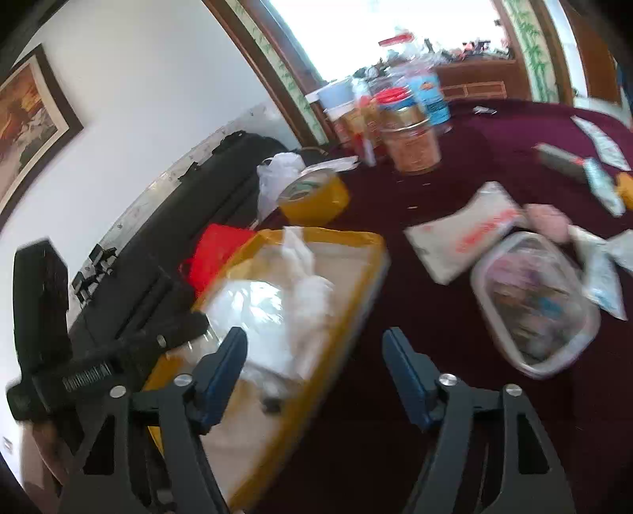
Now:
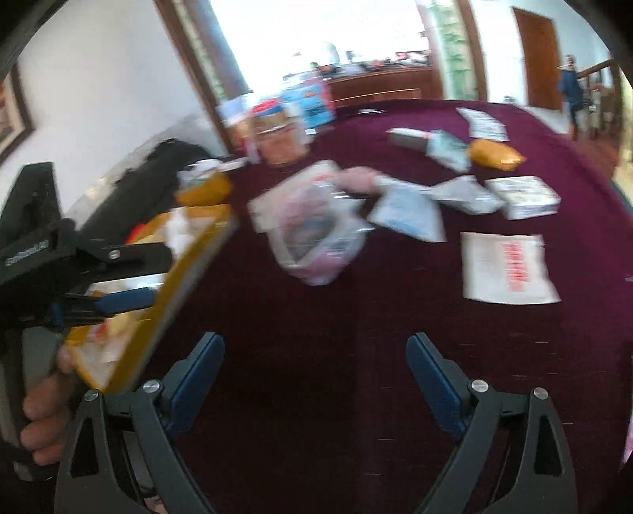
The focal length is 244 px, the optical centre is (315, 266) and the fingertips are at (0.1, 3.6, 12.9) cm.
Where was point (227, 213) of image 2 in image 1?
[380, 248]
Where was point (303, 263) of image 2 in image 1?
[546, 367]
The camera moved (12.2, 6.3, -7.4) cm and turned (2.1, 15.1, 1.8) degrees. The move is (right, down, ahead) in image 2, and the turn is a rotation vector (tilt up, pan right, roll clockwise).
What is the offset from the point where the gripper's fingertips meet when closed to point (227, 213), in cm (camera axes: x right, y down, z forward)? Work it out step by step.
Same point in image 1: (380, 248)
Lens distortion: too large to triangulate
Depth ≈ 31.4 cm
Right of the camera ≈ -12.1 cm
Down from the camera ≈ -7.2 cm
Offset = (right, down, depth) - fingertips = (-12.1, -7.2, 31.4) - (0.1, 3.6, 12.9) = (-12.2, -10.8, 18.5) cm
Between the fingers? no
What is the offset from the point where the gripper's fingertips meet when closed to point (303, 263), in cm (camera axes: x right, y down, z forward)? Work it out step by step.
Same point in image 1: (546, 367)
Lens distortion: too large to triangulate
Depth ≈ 19.3 cm
Right of the camera = (x - centre x) · depth / focal length = (303 - 315) · 19.3 / 244 = -0.9 cm
Down from the camera = (y - centre y) · depth / focal length = (263 - 266) · 19.3 / 244 = -0.2 cm
Offset = (right, down, depth) - fingertips = (-0.9, -0.2, 19.3) - (0.1, 3.6, 12.9) = (-1.0, -3.8, 6.4) cm
Between the fingers? no
